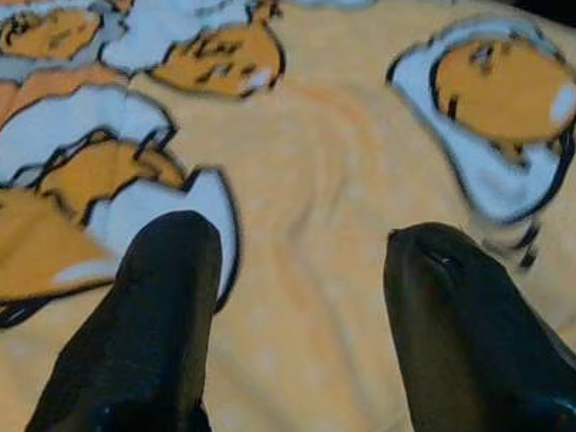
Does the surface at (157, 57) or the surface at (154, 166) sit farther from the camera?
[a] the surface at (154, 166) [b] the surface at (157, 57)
[b] the surface at (157, 57)
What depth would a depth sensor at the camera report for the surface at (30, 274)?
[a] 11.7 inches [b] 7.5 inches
[a] 11.7 inches
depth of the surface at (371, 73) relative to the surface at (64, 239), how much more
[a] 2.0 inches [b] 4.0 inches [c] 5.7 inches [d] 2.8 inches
[c] 5.7 inches
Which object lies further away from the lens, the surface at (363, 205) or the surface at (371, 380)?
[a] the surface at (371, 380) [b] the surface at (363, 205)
[b] the surface at (363, 205)
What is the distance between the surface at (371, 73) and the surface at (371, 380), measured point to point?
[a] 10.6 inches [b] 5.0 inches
[a] 10.6 inches
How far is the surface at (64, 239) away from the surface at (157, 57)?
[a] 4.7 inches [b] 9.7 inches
[b] 9.7 inches
